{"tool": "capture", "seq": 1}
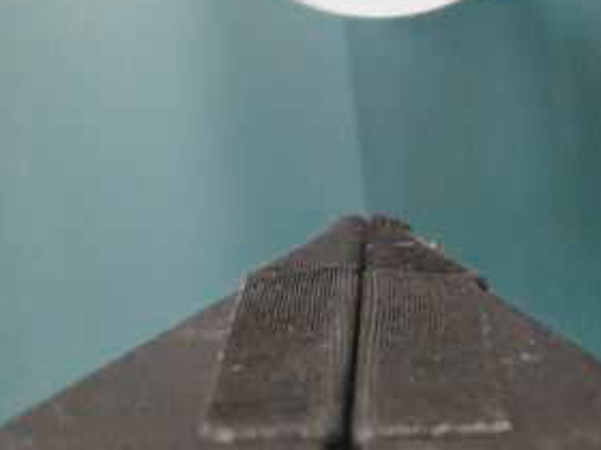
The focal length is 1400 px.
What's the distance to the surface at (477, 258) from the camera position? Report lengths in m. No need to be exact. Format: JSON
{"answer_m": 0.29}

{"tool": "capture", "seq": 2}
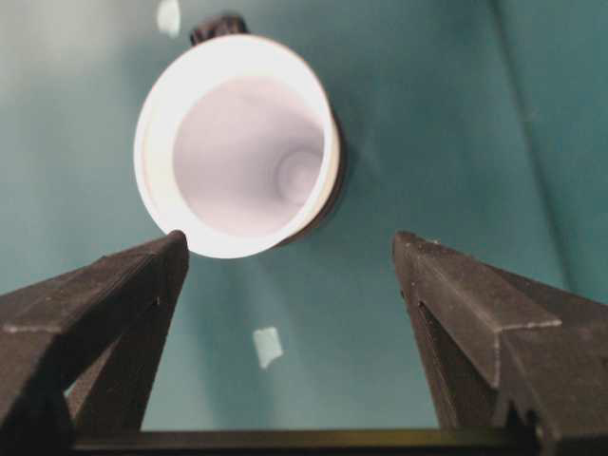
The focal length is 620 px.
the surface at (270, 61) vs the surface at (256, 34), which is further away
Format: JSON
{"answer": "surface at (256, 34)"}

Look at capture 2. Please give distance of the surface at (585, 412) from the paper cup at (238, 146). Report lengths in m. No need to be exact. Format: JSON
{"answer_m": 0.23}

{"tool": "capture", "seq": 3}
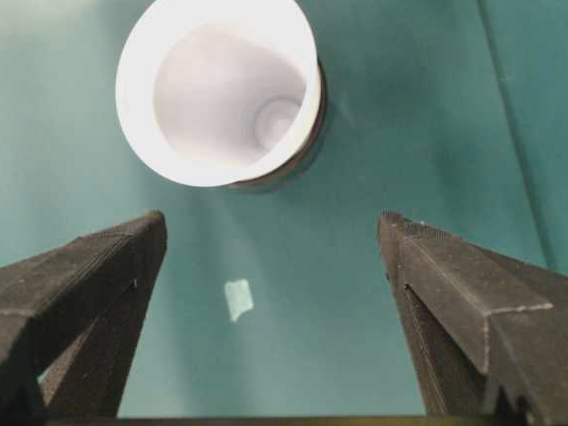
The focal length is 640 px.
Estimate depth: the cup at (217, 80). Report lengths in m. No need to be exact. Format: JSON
{"answer_m": 0.28}

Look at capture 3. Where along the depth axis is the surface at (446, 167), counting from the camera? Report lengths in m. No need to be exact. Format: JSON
{"answer_m": 0.31}

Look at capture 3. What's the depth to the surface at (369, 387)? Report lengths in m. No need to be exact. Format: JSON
{"answer_m": 0.31}

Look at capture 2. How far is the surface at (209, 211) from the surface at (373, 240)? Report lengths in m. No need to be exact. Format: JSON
{"answer_m": 0.09}

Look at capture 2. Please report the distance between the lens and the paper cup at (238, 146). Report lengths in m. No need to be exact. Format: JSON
{"answer_m": 0.29}

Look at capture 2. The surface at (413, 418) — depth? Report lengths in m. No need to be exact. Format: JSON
{"answer_m": 0.31}

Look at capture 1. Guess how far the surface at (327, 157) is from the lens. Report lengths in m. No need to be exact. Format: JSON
{"answer_m": 0.29}

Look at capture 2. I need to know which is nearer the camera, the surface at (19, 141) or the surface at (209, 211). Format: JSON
{"answer": "surface at (209, 211)"}

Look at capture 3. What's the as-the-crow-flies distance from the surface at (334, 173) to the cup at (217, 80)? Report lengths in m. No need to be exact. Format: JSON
{"answer_m": 0.08}

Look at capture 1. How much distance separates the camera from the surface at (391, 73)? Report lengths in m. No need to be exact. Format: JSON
{"answer_m": 0.30}

